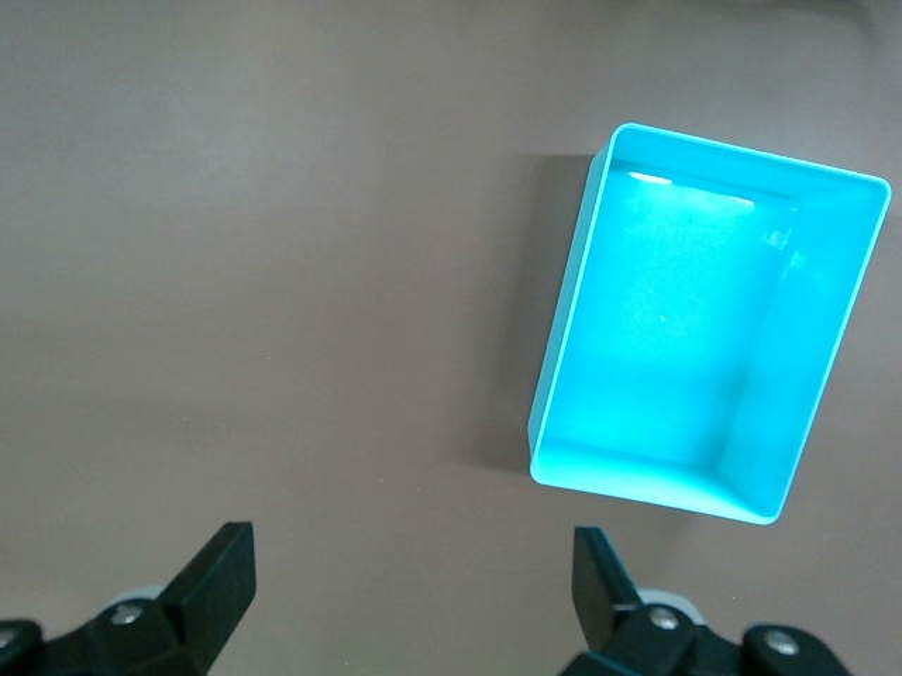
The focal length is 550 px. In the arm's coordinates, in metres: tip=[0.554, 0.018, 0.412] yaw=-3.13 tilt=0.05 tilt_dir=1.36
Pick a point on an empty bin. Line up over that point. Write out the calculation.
Empty bin: at (564, 340)
Going straight down, the gripper lands at: (444, 332)
Error right in the image: about 0.108 m
Error up in the image: about 0.006 m
Image right, in the arm's axes = (cos(yaw), sin(yaw)) = (cos(-3.13), sin(-3.13)) = (-1.000, -0.012)
Image up, in the arm's axes = (-sin(yaw), cos(yaw)) = (0.012, -1.000)
Move = error right * image right + error up * image up = 0.108 * (-1.000, -0.012) + 0.006 * (0.012, -1.000) = (-0.108, -0.007) m
Goal = tip + move = (0.554, 0.018) + (-0.108, -0.007) = (0.446, 0.011) m
Length of the move = sqrt((-0.108)^2 + (-0.007)^2) = 0.108 m
Lined up before moving (within 0.02 m)? 0.108 >= 0.02, so no
